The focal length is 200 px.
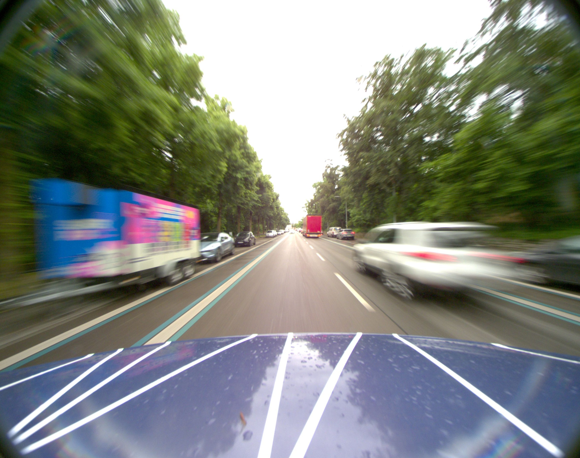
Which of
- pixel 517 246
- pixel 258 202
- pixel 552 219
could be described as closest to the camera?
pixel 517 246

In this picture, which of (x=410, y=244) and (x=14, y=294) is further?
(x=14, y=294)

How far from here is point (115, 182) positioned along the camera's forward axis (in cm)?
1265

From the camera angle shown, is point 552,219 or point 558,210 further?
point 558,210

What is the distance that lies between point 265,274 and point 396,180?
1876 centimetres

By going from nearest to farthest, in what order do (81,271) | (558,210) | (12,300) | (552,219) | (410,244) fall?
(410,244) < (81,271) < (12,300) < (552,219) < (558,210)

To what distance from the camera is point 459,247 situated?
308 cm

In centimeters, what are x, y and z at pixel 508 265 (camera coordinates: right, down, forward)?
(292, 45, 273)

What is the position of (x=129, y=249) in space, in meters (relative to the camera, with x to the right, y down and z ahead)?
(-3.74, 0.43, 4.71)

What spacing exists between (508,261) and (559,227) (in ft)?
44.0

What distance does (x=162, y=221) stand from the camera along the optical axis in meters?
5.91

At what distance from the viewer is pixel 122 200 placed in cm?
453

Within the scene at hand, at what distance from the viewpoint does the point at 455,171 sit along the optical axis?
11.2 meters

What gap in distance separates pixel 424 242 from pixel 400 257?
632 millimetres

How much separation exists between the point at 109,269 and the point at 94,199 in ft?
5.18

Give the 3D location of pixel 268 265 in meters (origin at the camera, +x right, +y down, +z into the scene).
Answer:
(-1.05, 1.62, 9.55)

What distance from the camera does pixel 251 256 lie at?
42.7 ft

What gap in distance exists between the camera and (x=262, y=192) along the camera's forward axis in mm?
36109

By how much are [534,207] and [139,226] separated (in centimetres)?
1756

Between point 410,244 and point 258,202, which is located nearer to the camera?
point 410,244

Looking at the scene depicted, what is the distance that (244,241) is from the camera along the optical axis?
64.5 ft

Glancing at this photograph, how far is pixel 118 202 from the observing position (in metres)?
4.57

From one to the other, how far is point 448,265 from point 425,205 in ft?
54.0
